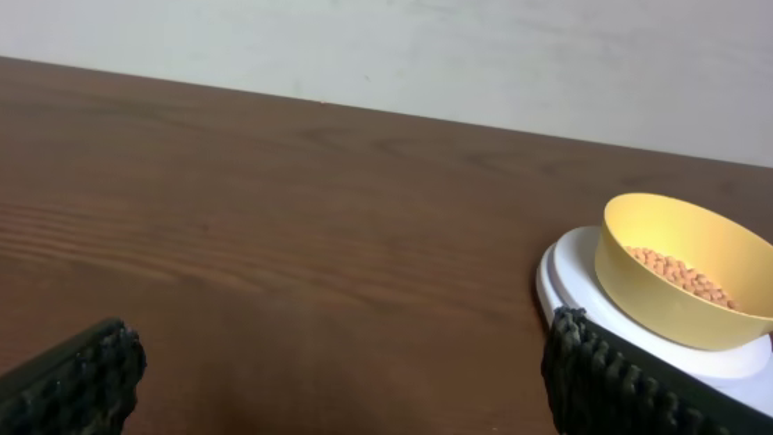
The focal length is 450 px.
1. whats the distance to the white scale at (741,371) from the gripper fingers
31.7 cm
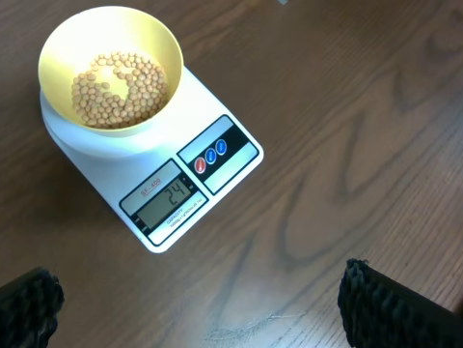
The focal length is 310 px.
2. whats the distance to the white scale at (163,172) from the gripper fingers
21.3 cm
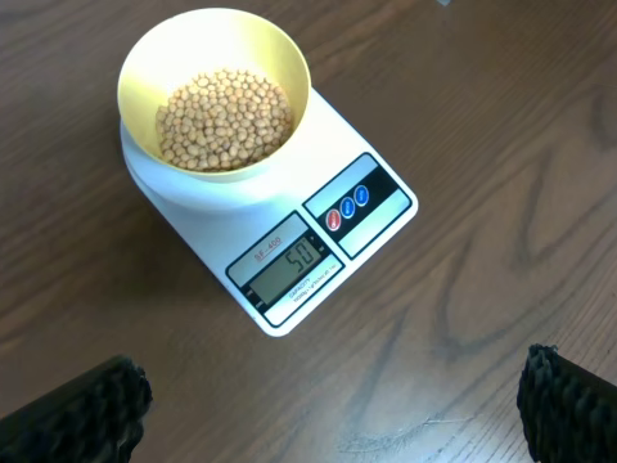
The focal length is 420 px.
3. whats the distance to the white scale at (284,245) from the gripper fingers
21.0 cm
